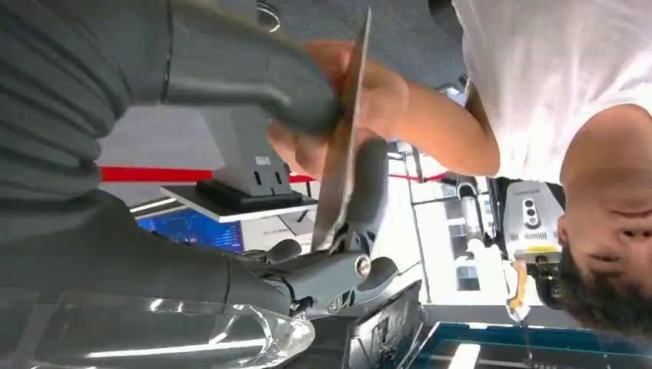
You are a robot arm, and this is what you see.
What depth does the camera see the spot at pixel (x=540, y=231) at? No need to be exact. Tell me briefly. About 1.5 m.
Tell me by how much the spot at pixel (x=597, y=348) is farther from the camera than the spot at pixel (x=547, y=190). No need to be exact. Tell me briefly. About 1.4 m further away.
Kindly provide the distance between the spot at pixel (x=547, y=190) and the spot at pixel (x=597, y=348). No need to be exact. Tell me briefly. About 2.4 m, straight-line.
